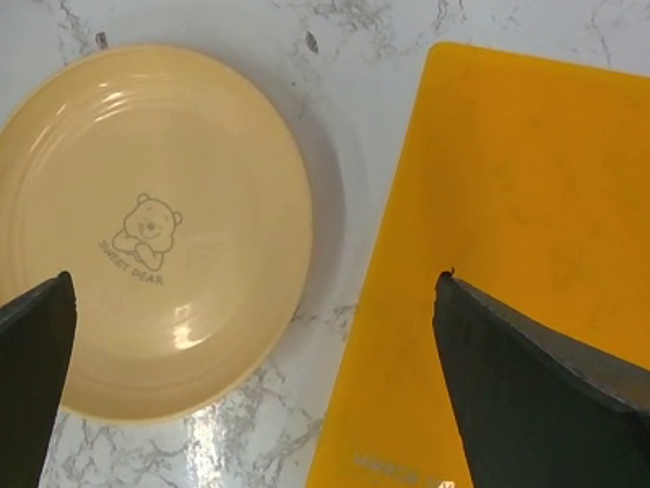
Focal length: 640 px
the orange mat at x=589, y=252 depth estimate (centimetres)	31.0
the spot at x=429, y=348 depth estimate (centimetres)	31.6
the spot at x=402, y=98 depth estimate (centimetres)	33.1
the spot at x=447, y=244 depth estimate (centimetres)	32.0
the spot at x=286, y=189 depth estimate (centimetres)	32.3
